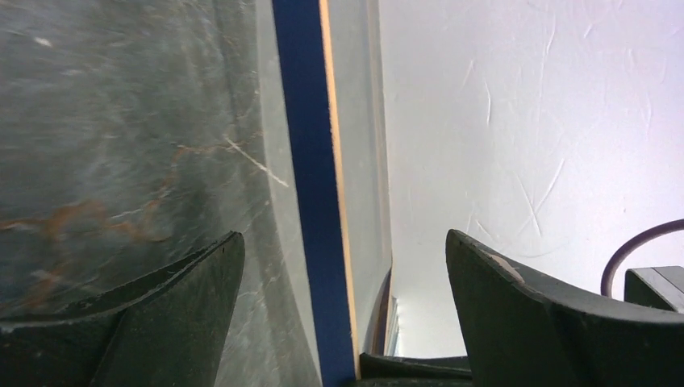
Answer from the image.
Q1. camera to the spot at pixel <136, 251> distance pls
Answer in centimeters.
A1. 11.3

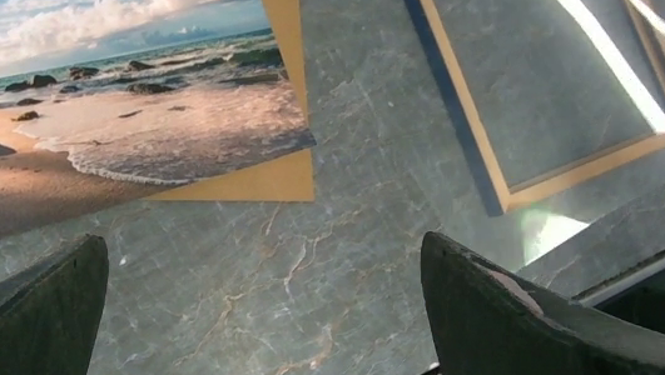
Q2. camera to the spot at pixel <124, 349> distance pls
Answer in centimeters.
A2. 35.1

